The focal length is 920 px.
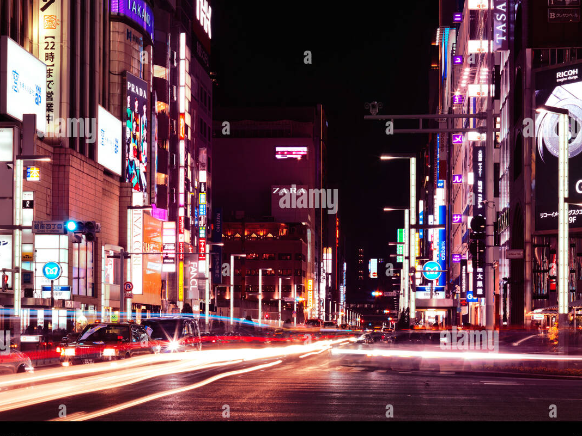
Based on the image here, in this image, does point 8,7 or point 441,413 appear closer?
point 441,413

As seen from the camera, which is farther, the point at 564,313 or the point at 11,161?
the point at 11,161

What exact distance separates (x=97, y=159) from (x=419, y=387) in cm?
5839

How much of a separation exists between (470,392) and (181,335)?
2070 centimetres

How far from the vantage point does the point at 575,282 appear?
58568mm

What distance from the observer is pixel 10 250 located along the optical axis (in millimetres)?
60756

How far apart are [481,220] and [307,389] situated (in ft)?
29.6

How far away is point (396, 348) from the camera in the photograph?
3804cm

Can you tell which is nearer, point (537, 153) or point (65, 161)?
point (537, 153)

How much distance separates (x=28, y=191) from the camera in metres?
64.4

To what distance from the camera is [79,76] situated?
243 ft

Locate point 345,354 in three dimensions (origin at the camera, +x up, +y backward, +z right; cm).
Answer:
(-721, -4837, 287)

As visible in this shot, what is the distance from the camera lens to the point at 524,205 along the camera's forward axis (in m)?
61.3

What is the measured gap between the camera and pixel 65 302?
2679 inches

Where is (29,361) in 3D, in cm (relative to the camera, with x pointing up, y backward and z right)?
(-378, -2419, -687)

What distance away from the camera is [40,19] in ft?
228

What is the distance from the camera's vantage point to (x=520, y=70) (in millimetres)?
62572

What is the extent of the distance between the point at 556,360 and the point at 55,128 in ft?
159

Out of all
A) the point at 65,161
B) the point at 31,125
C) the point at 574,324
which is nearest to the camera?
the point at 574,324

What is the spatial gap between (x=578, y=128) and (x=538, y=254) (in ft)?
30.9

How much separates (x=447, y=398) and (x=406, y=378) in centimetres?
796

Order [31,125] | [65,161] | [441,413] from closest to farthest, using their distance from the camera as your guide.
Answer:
[441,413], [31,125], [65,161]
